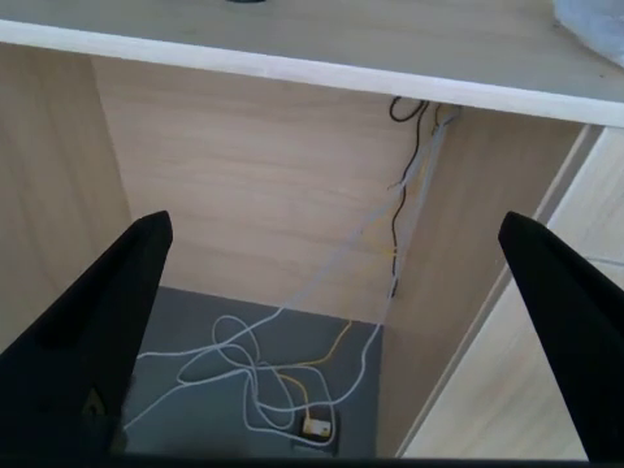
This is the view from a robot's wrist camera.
need distance point (69, 264) to point (541, 442)
Report lengths in inches. Leave out the unit.
39
From where this photo was taken, how far away is point (398, 268) in inches? Leave out the unit.
41
Point (398, 268) from point (159, 436), distance in inches? Leave out the unit.
28
For this image, determine the depth of point (69, 264). Report lengths in inches. Leave out the unit.
37
Range to point (159, 436) in inches? Leave out the unit.
40
camera to point (468, 213) distance pls
Report lengths in inches. Leave out the unit.
24
